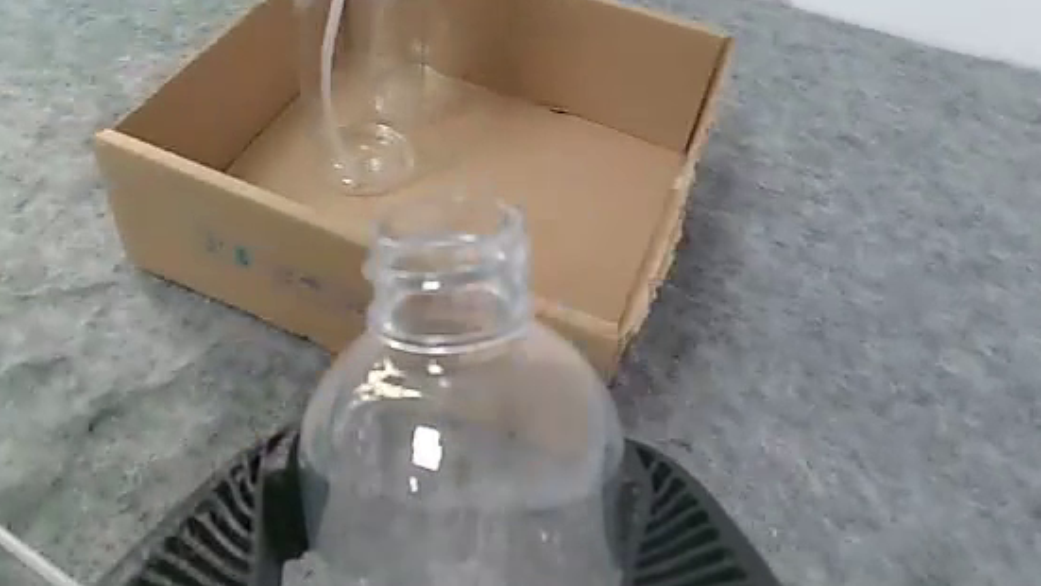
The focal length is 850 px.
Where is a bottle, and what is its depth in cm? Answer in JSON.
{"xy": [460, 454], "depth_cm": 10.8}
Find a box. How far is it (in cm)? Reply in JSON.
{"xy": [573, 110], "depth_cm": 33.4}
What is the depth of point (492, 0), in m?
0.317
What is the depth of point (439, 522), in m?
0.108
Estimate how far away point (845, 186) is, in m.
0.314
